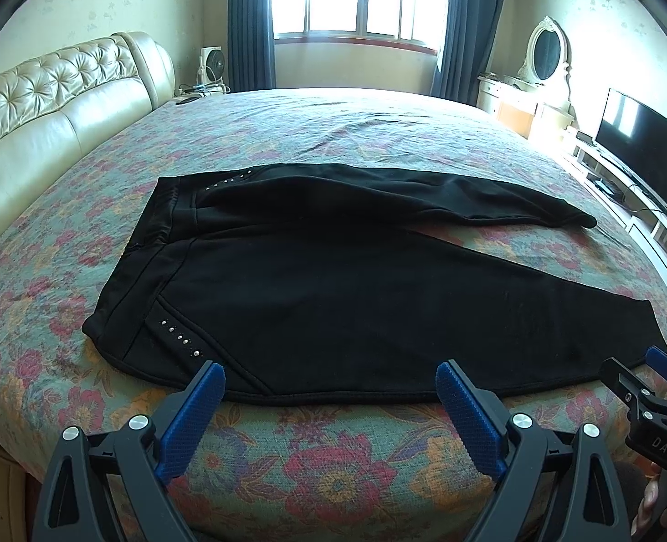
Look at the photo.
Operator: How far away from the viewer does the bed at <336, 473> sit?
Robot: 6.2 in.
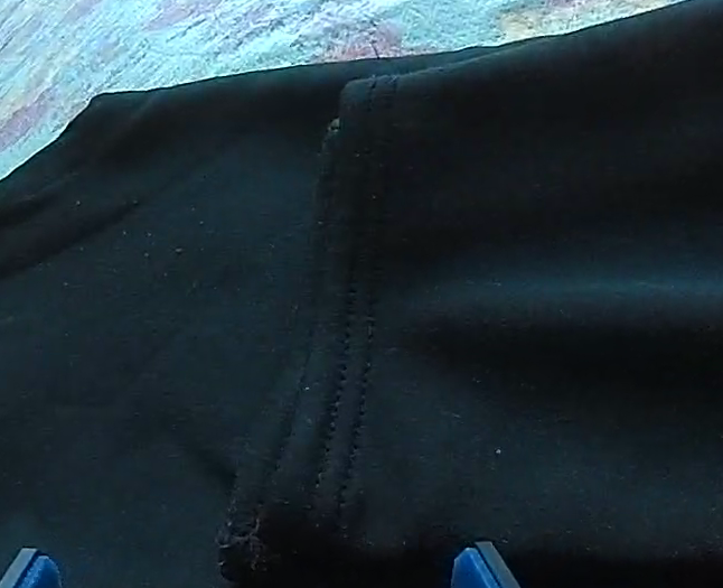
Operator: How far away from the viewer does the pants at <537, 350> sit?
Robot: 5.2 in.
